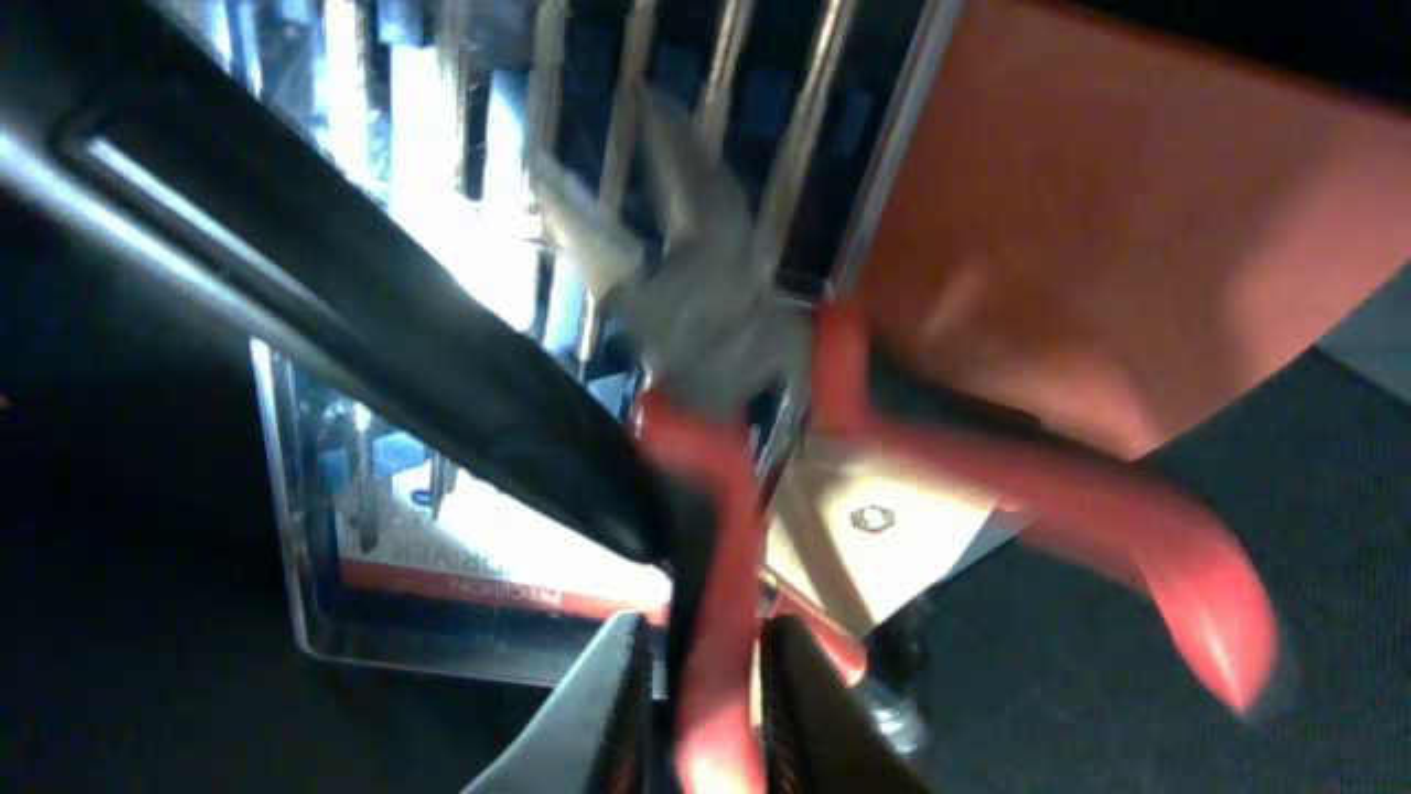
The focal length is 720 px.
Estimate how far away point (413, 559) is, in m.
0.126
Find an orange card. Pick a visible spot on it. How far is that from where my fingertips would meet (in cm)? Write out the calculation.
Where the fingertips would meet: pixel (704, 651), depth ≈ 9.5 cm
Orange card: pixel (1103, 245), depth ≈ 9.0 cm
Forward = object depth - fingertip depth = 9.0 - 9.5 = -0.5 cm
Right of the fingertips ≈ 5.1 cm
Down from the fingertips ≈ -5.3 cm
Total distance = √(forward² + right² + down²) = √((-0.5)² + 5.1² + (-5.3)²) = 7.4 cm
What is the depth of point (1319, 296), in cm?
9.1
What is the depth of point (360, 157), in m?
0.088
